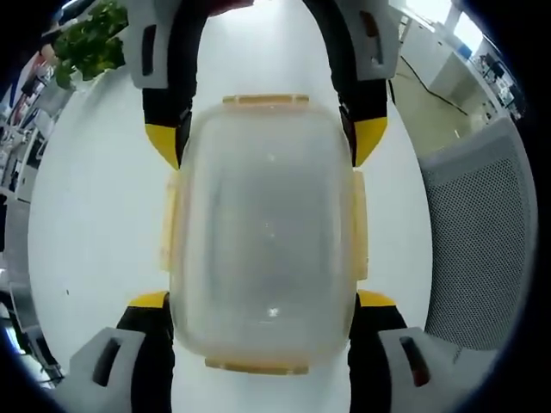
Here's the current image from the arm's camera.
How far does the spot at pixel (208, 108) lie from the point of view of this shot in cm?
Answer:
19.8 cm
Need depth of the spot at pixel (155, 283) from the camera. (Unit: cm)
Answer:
15.6 cm
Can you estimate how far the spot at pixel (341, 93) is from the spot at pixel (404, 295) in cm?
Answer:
19.7 cm
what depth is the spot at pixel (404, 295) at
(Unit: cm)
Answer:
13.9 cm
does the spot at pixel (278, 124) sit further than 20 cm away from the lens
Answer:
nope
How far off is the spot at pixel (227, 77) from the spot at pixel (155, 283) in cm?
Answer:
28.4 cm
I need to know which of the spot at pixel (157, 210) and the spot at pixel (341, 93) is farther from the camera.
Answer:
the spot at pixel (157, 210)
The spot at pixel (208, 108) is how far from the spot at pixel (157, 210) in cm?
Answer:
13.9 cm
